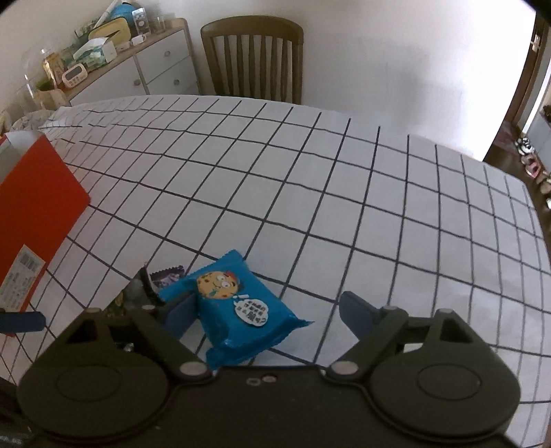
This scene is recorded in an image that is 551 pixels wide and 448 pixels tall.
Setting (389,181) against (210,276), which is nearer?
(210,276)

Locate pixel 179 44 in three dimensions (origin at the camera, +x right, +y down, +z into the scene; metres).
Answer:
(-0.358, -0.746, 0.753)

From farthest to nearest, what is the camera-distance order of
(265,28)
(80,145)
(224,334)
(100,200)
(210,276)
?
(265,28) > (80,145) > (100,200) > (210,276) > (224,334)

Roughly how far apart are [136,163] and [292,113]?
7.98 inches

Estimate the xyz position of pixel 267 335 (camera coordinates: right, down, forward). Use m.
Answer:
(-0.001, 0.053, 0.128)

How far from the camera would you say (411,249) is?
0.186 meters

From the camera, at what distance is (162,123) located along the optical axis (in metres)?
0.315

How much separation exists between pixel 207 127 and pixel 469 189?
1.049 feet

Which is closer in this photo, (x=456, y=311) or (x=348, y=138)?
(x=456, y=311)

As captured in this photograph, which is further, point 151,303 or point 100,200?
point 100,200

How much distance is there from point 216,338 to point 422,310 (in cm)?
14.5

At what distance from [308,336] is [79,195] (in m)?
0.275

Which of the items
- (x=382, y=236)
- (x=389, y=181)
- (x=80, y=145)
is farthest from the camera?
(x=80, y=145)

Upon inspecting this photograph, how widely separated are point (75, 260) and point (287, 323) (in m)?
0.222

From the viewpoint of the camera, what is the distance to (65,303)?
0.181 metres

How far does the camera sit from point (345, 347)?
0.154 metres

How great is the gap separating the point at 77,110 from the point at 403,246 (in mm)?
686

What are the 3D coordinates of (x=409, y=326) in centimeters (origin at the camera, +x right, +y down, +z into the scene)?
(4.9, 3.2, 7.6)

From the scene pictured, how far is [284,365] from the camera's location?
0.151 m

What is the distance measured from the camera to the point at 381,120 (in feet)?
2.801

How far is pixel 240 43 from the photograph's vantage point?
29.76 inches

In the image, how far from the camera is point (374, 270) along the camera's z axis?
7.13 inches

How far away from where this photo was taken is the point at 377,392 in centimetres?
4.5
